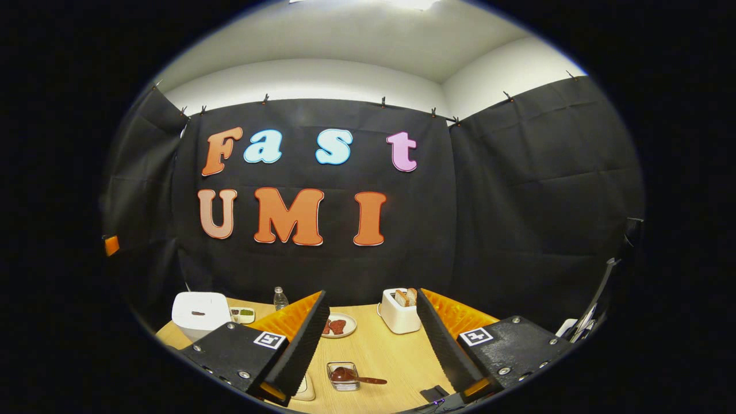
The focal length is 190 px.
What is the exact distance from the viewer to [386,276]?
2.975 feet

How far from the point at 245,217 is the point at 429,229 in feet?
3.29

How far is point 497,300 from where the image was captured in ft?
2.06

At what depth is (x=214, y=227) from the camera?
2.512 feet

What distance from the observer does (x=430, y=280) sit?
3.098 feet

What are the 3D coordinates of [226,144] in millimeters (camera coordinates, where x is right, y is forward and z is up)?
(-885, 793, 462)

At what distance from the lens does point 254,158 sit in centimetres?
82.6

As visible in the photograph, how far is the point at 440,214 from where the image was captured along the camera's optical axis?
1005mm

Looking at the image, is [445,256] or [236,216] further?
[445,256]

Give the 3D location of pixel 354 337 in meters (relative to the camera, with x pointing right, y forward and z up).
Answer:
(-0.060, 0.534, -0.540)

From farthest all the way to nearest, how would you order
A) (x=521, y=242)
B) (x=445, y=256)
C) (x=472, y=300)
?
(x=445, y=256) > (x=472, y=300) > (x=521, y=242)

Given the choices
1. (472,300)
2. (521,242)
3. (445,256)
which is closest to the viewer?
(521,242)

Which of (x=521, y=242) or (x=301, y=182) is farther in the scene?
(x=301, y=182)

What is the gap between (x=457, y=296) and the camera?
0.87 m

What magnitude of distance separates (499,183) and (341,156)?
2.747 feet

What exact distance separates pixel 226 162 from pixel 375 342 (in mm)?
1252

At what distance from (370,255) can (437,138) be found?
0.93 meters

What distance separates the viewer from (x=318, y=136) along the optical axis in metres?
0.90

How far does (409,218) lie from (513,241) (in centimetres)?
56.3

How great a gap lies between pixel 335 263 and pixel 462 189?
861mm

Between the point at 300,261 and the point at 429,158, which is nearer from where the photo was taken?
the point at 300,261

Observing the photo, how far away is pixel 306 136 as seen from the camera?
34.83 inches

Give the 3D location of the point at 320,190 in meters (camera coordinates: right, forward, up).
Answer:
(-0.245, 0.874, 0.113)
